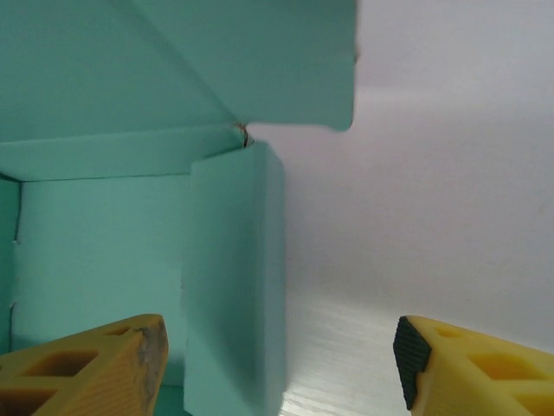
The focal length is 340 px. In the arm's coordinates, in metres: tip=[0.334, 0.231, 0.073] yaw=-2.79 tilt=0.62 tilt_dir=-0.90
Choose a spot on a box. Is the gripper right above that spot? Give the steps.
Box: at (141, 197)
Where the gripper would land: (309, 305)
Offset right in the image ≈ -0.084 m
Offset up in the image ≈ 0.051 m
Image right, in the arm's axes = (cos(yaw), sin(yaw)) = (cos(-2.79), sin(-2.79)) = (-0.939, -0.344)
Image up, in the arm's axes = (-sin(yaw), cos(yaw)) = (0.344, -0.939)
Move = offset right × image right + offset up × image up = -0.084 × (-0.939, -0.344) + 0.051 × (0.344, -0.939) = (0.096, -0.019) m
New position = tip + move = (0.334, 0.231) + (0.096, -0.019) = (0.430, 0.212) m
Length of the move = √(0.096² + (-0.019)²) = 0.098 m
Lined up (within 0.02 m)? 0.098 ≥ 0.02, so no
